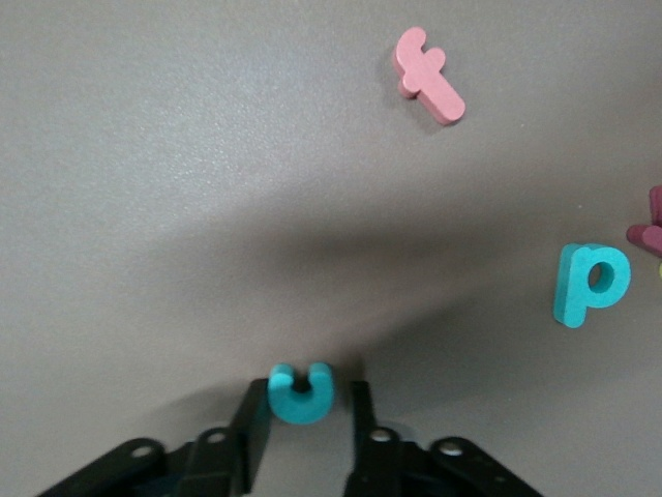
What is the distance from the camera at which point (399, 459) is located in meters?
0.106

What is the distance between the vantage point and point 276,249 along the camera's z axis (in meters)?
0.146

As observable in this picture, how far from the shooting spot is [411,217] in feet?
0.485

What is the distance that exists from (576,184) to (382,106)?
0.260 feet

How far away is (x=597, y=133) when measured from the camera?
14.7cm

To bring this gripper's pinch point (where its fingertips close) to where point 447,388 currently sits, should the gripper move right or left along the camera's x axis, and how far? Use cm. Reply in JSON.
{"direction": "right", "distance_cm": 5.5}

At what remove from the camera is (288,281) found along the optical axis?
14.8 cm

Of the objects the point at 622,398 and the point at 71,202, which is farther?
the point at 622,398

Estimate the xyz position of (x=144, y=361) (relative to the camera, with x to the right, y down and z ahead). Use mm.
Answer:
(-71, 41, 149)

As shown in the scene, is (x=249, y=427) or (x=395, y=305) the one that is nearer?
(x=249, y=427)

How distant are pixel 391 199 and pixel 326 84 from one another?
0.152ft

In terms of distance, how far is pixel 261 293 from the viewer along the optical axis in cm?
14.8

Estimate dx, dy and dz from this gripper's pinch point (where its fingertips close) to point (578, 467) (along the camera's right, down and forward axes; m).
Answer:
(0.114, 0.028, 0.004)

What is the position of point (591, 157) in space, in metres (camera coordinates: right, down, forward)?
(0.096, -0.036, 0.149)

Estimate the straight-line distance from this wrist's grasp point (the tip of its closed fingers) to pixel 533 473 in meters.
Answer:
0.099

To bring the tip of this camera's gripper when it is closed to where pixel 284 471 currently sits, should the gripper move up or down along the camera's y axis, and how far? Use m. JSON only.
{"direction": "down", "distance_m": 0.025}

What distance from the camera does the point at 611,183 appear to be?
0.494 ft

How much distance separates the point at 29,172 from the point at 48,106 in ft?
0.077

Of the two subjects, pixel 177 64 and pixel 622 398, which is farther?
pixel 622 398

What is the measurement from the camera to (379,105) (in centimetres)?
14.1

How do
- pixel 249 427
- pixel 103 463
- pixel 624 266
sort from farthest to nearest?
pixel 624 266, pixel 249 427, pixel 103 463

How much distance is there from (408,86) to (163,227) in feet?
0.320

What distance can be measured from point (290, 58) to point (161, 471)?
0.133 metres

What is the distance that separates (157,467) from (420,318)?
3.89 inches

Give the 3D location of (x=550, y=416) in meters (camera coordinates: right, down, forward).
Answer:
(0.089, 0.067, 0.164)

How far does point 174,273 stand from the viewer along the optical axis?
5.71 inches

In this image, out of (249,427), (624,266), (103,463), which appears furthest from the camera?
(624,266)
